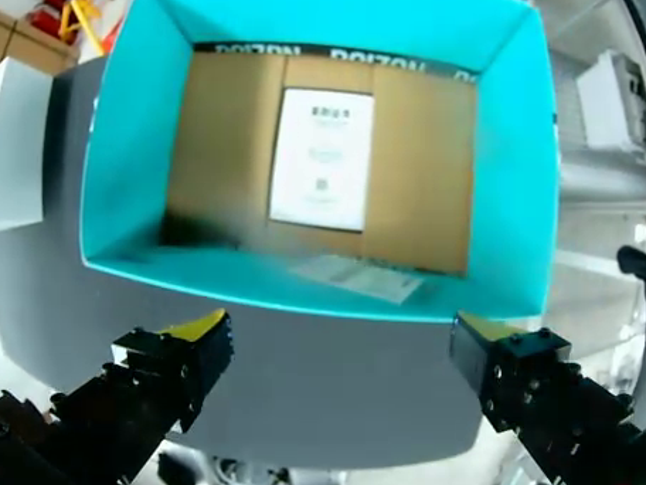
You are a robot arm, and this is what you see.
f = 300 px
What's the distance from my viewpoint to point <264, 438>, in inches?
Approximately 15.4 in

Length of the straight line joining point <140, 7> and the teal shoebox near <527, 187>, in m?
Approximately 0.419 m

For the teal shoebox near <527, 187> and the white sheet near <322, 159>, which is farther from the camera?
The white sheet

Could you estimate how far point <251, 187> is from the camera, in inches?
Approximately 13.5 in

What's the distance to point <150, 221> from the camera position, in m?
Approximately 0.318 m

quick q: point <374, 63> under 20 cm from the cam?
No

